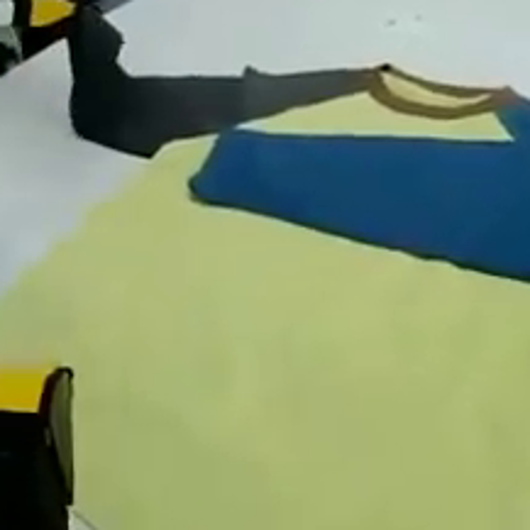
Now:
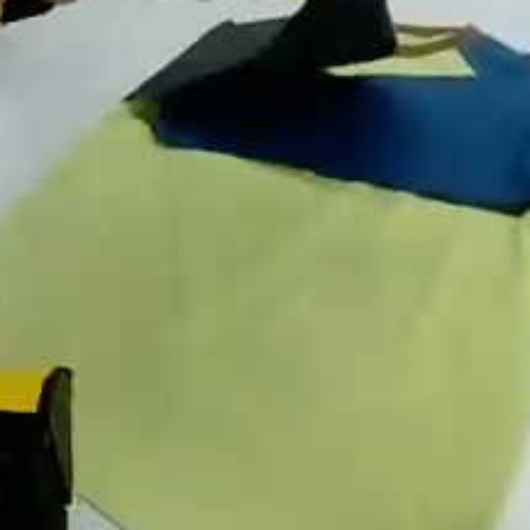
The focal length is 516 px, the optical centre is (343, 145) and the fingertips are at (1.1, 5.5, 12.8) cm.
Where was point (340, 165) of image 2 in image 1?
[377, 229]
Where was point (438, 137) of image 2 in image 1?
[474, 205]
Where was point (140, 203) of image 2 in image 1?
[177, 260]
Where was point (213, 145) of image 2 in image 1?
[251, 204]
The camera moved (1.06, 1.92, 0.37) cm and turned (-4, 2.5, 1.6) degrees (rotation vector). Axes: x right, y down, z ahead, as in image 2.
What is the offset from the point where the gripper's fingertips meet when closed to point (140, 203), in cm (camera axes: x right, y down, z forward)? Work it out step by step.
Same point in image 1: (177, 260)
Lens distortion: too large to triangulate
Depth ≈ 31.9 cm
Right of the camera ≈ -13.3 cm
Down from the camera ≈ 3.8 cm
Offset = (right, down, depth) − fingertips = (-13.3, 3.8, 31.9) − (1.1, 5.5, 12.8) = (-14.4, -1.7, 19.1) cm
If I closed now, would that point be between the fingertips? no
